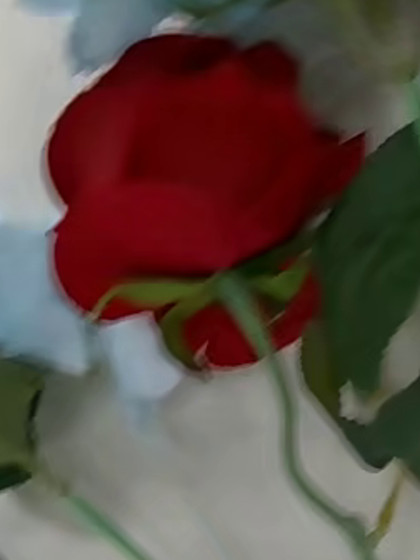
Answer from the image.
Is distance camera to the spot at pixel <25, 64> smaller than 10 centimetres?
no
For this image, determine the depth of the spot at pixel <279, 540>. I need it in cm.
23.9 centimetres
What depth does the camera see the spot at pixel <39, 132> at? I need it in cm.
27.9 centimetres
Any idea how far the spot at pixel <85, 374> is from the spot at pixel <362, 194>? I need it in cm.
15.9 centimetres
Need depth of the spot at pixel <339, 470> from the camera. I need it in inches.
8.5 inches
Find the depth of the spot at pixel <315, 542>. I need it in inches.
9.0 inches
